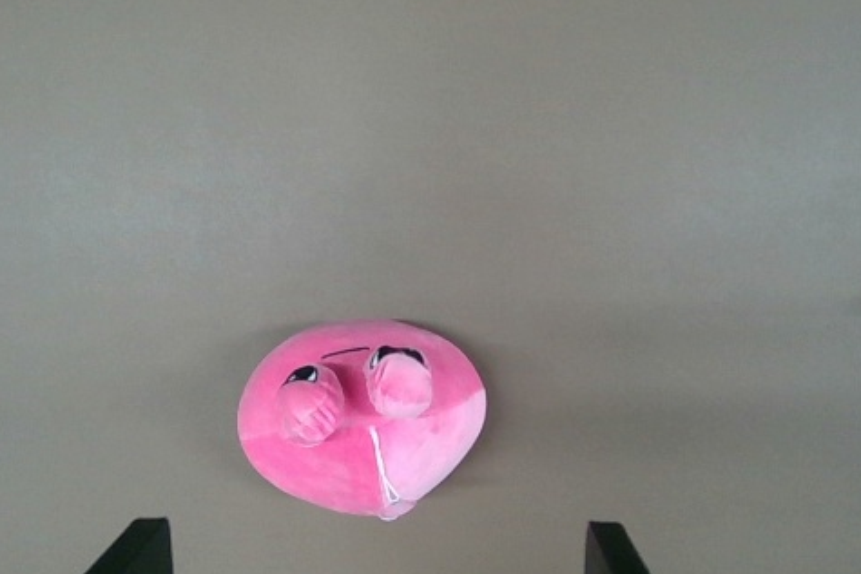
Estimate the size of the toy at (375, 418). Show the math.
Physical size ≈ 17.4 cm
Opposite edges: (250, 377), (469, 449)
Size in pixels = √((469 - 250)² + (449 - 377)²) = 231 px
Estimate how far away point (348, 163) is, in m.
0.611
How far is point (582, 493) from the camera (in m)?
0.627
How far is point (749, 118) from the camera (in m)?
0.611
